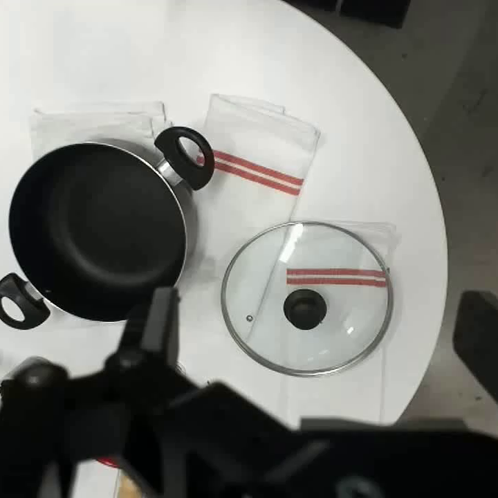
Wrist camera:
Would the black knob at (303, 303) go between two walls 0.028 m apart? nope
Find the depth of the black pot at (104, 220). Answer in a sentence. It's about 0.763 m away.
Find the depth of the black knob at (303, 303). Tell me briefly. Depth: 0.701 m.
